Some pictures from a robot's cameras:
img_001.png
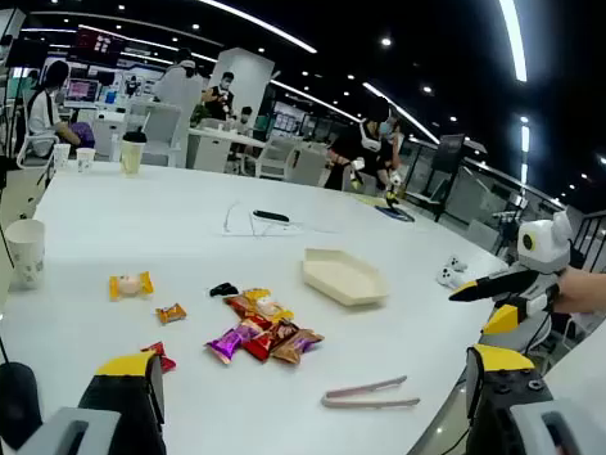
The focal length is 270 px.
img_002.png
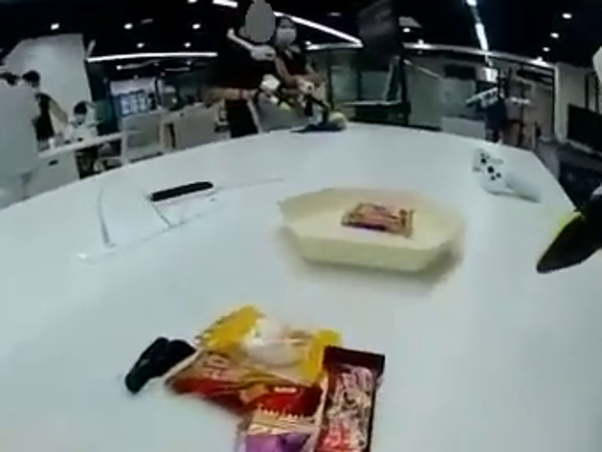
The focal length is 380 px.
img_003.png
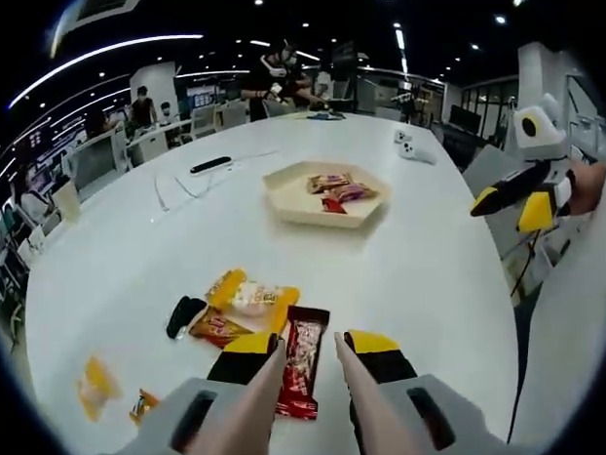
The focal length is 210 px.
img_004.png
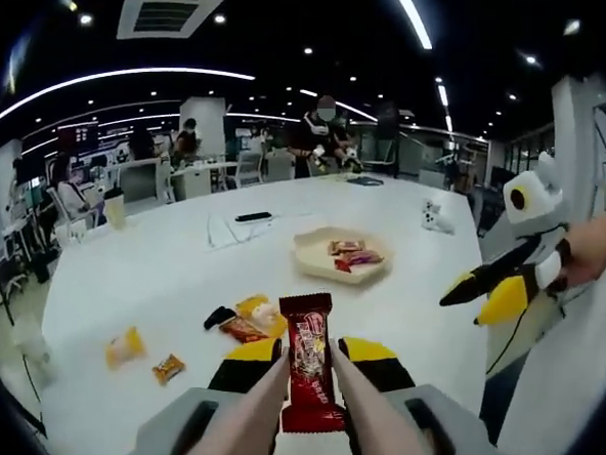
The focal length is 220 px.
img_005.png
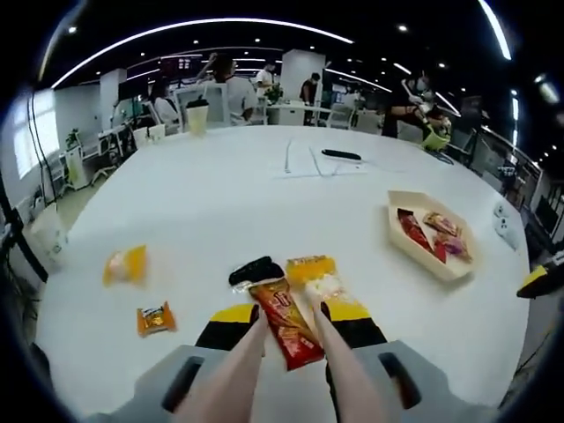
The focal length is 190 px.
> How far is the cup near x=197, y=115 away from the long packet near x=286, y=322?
about 67.1 cm
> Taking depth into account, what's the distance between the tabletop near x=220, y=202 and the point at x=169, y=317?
about 19.0 cm
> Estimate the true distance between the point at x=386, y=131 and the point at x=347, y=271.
about 161.2 cm
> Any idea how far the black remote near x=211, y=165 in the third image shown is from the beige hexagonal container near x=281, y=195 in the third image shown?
about 26.9 cm
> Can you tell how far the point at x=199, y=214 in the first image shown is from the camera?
about 70.3 cm
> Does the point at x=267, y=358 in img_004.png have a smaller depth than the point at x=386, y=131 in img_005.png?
yes
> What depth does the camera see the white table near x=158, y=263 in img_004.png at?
about 40.9 cm
